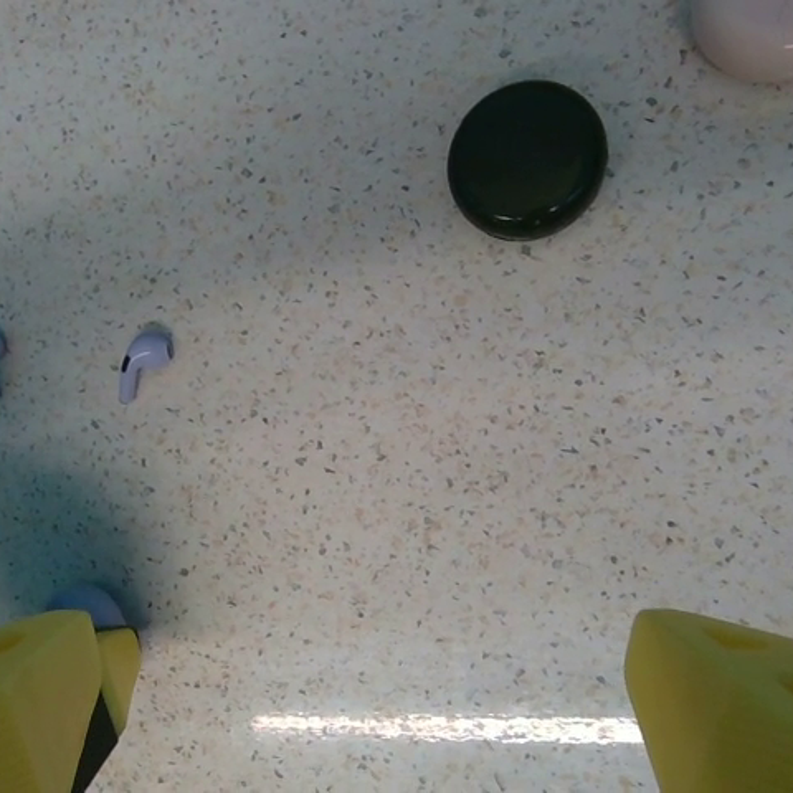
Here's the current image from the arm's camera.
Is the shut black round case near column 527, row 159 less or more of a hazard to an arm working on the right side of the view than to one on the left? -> more
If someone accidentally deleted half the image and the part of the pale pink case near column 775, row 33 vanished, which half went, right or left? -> right
